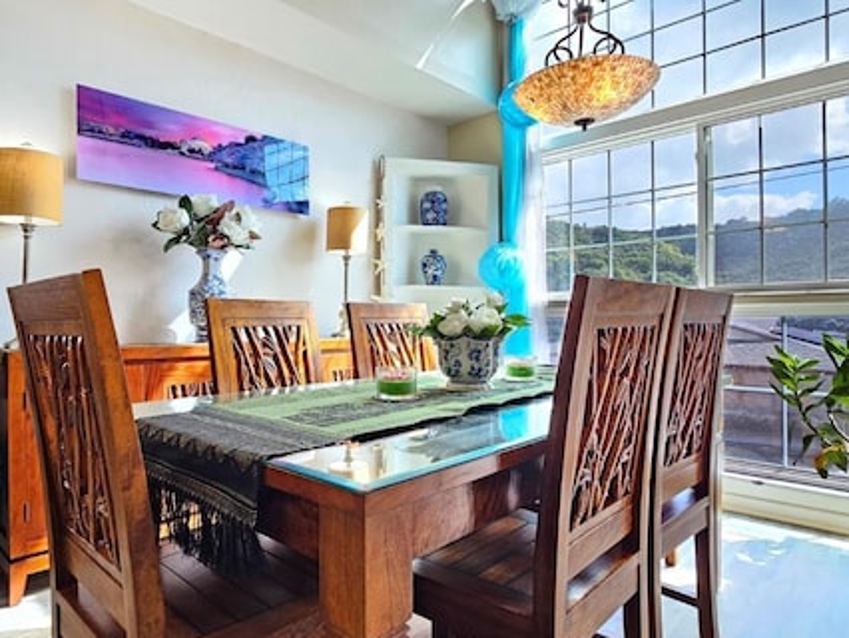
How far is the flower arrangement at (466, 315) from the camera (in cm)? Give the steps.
Endpoints: (417, 328), (527, 317)
Physical span ≈ 33.0 cm
Apparent span = √((527 - 417)² + (328 - 317)²) = 111 px
Focal length ≈ 550 px
Depth = focal length · physical span / apparent span = 550 · 33.0 / 111 = 163.5 cm
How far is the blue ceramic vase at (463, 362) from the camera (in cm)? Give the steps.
Endpoints: (433, 342), (502, 342)
Physical span ≈ 20.7 cm
Apparent span = 502 - 433 = 69 px
Depth = focal length · physical span / apparent span = 550 · 20.7 / 69 = 165.0 cm
